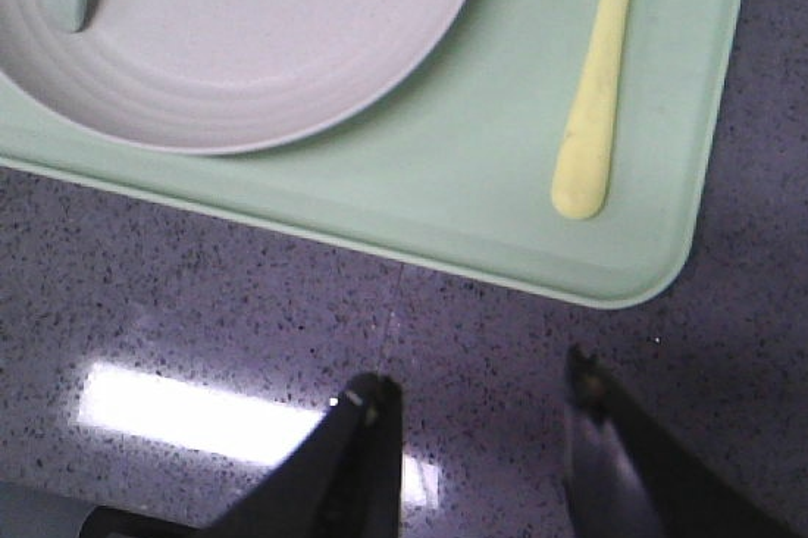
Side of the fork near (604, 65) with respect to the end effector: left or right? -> right
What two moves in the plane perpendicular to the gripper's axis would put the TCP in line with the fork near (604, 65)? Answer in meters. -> right: 0.055, up: 0.026
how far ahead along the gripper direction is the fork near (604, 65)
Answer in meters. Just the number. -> 0.216
